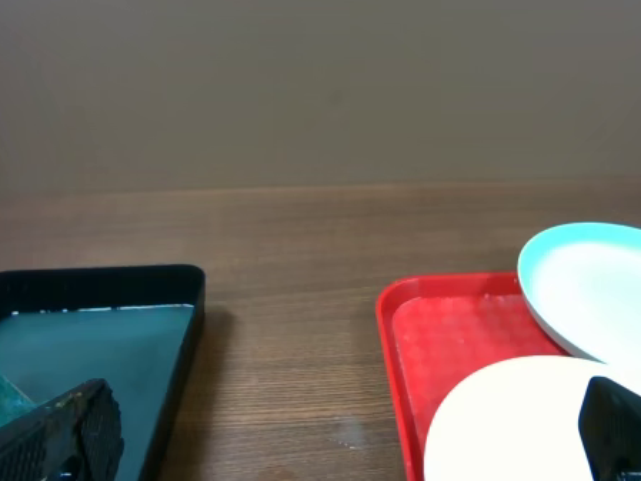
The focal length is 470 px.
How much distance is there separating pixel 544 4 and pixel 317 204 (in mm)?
346

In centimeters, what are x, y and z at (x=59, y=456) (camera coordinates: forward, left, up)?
(8.0, 4.4, -3.6)

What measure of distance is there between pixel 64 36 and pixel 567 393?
587mm

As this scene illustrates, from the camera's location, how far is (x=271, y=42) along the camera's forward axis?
20.58 inches

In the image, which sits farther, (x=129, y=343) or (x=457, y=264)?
(x=457, y=264)

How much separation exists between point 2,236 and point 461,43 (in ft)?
1.823

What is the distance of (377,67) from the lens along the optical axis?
0.539 metres

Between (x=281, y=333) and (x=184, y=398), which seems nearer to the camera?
(x=184, y=398)

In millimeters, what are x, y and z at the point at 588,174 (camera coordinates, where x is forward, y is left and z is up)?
(618, -373, 91)

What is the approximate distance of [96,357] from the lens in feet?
1.147

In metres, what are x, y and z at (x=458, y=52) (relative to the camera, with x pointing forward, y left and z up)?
(0.532, -0.163, 0.221)

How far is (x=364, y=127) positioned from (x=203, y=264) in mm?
264

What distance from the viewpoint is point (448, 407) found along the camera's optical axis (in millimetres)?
272

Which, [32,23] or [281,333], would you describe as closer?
[281,333]

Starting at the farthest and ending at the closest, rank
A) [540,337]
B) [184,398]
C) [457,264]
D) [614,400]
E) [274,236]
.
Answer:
1. [274,236]
2. [457,264]
3. [540,337]
4. [184,398]
5. [614,400]

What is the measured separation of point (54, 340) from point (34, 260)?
145 mm

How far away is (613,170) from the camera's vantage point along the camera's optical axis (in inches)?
24.22

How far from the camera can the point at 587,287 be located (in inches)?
15.06

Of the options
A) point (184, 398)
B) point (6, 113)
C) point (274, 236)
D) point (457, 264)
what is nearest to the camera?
point (184, 398)

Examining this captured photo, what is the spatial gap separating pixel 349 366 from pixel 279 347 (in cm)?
5.6

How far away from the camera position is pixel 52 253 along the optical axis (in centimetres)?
48.5

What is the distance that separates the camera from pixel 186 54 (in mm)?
528

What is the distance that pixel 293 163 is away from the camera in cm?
59.8
